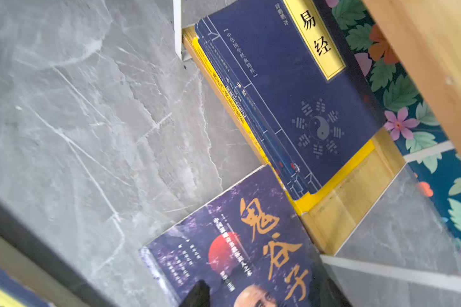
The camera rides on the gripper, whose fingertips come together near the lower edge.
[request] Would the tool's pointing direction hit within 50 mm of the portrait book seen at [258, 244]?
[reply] No.
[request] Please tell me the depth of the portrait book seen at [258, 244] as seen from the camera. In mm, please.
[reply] Depth: 228 mm.
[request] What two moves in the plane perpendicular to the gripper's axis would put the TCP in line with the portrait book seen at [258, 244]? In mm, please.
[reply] Move the gripper 2 mm to the left and 84 mm down.
